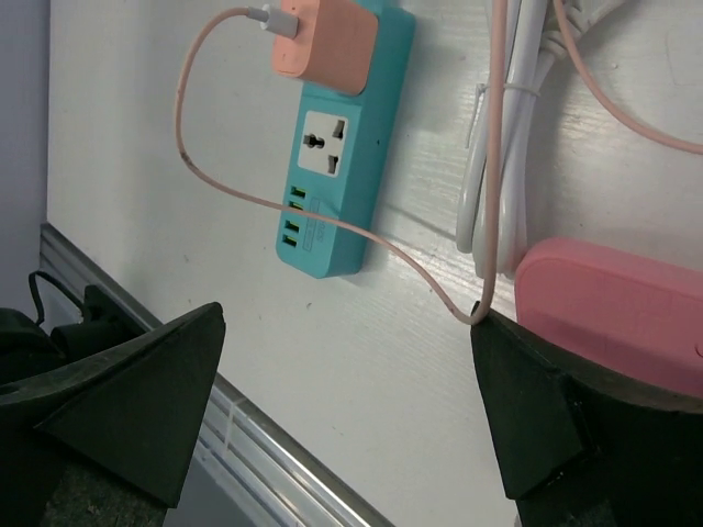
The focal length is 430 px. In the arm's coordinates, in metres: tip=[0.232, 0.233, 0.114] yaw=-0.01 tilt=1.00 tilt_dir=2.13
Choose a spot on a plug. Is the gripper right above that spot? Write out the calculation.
Plug: at (331, 49)
Where the gripper would land: (478, 282)
Error right in the image ≈ -0.045 m
Error up in the image ≈ 0.112 m
Image right, in the arm's axes = (cos(yaw), sin(yaw)) = (cos(-0.01), sin(-0.01)) = (1.000, -0.010)
Image up, in the arm's axes = (-sin(yaw), cos(yaw)) = (0.010, 1.000)
Move = error right · image right + error up · image up = -0.045 · (1.000, -0.010) + 0.112 · (0.010, 1.000) = (-0.044, 0.112) m
Target = tip + move = (0.232, 0.233) + (-0.044, 0.112) = (0.188, 0.345) m
Distance to move = √((-0.044)² + 0.112²) = 0.120 m
Lined up (within 0.02 m)? 0.120 ≥ 0.02, so no
